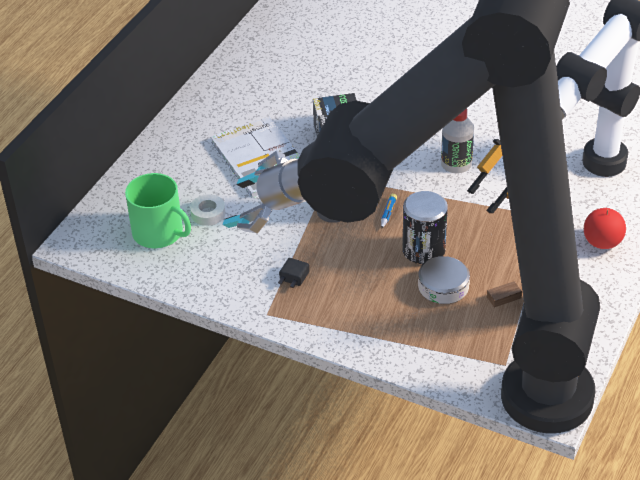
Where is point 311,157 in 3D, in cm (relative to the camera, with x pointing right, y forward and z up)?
(-1.1, 178.1, 10.4)

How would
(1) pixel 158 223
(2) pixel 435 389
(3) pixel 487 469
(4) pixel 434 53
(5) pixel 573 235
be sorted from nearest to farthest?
(4) pixel 434 53 → (5) pixel 573 235 → (2) pixel 435 389 → (1) pixel 158 223 → (3) pixel 487 469

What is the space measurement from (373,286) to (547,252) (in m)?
0.503

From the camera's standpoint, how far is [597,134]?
2518 mm

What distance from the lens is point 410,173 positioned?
257.2 centimetres

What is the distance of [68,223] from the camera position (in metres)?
2.500

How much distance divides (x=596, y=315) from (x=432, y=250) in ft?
1.257

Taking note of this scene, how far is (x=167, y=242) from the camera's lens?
2.447m

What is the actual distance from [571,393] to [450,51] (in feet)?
2.144

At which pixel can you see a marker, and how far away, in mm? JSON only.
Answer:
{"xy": [388, 210], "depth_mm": 2483}

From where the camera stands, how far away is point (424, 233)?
2.346 meters

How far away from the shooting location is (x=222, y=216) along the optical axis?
2492mm

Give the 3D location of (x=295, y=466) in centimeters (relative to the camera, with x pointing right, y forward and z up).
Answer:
(-5.4, 310.8, -49.9)

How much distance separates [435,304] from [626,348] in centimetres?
113.6

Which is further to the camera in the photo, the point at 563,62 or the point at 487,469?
the point at 487,469

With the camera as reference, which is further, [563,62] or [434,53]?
[563,62]

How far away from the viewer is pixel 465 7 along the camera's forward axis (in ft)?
9.648

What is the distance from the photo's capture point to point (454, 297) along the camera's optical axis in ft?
7.622
